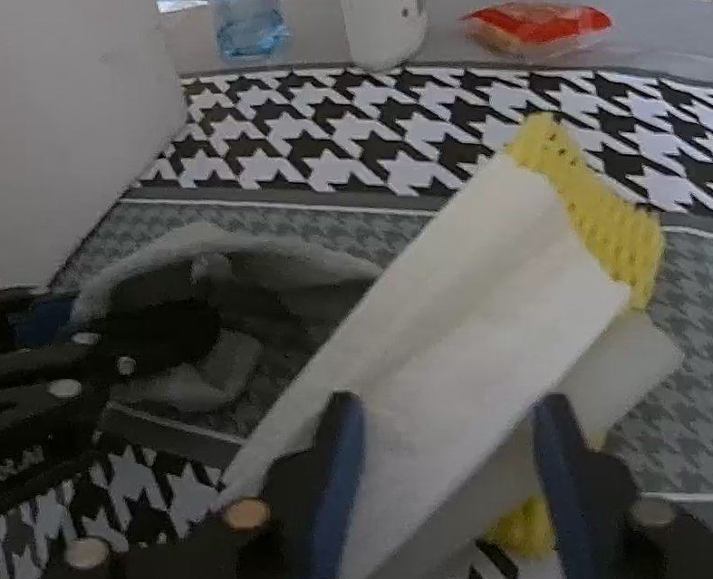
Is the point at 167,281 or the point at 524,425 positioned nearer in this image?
the point at 524,425

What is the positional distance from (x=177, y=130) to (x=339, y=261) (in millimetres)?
183

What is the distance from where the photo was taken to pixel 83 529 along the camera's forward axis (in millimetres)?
146

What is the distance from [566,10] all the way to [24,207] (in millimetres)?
293

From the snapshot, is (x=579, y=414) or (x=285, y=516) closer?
(x=285, y=516)

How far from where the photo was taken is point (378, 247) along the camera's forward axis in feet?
0.667

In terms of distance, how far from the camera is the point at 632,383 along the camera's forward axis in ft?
0.408

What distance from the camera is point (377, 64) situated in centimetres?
29.6

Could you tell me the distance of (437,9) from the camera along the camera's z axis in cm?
35.6

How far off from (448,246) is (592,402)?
0.053 metres

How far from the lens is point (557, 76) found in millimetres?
267

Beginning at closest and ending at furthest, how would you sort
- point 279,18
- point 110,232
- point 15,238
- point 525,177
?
point 525,177
point 15,238
point 110,232
point 279,18

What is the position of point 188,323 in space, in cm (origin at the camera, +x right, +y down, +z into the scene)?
(-4.9, 1.0, 15.8)

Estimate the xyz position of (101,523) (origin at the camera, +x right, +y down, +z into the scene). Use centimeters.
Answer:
(-8.1, 7.1, 14.7)

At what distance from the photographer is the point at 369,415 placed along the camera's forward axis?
126 mm

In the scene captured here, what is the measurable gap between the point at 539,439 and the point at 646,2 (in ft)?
1.248

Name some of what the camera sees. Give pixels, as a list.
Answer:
- yellow foam net [592, 202]

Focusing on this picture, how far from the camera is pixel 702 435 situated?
5.08 inches
